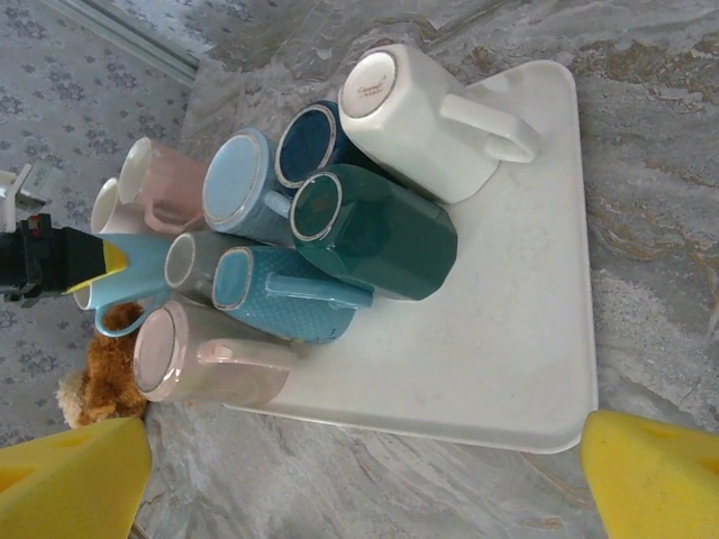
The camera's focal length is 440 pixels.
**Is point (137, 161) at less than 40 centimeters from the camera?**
no

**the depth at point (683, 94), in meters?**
approx. 0.262 meters

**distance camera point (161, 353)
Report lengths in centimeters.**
approx. 35.8 centimeters

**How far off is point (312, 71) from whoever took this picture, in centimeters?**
approx. 52.1 centimeters

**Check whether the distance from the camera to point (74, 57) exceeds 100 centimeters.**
no

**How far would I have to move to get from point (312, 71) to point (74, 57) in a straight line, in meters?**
approx. 0.407 meters

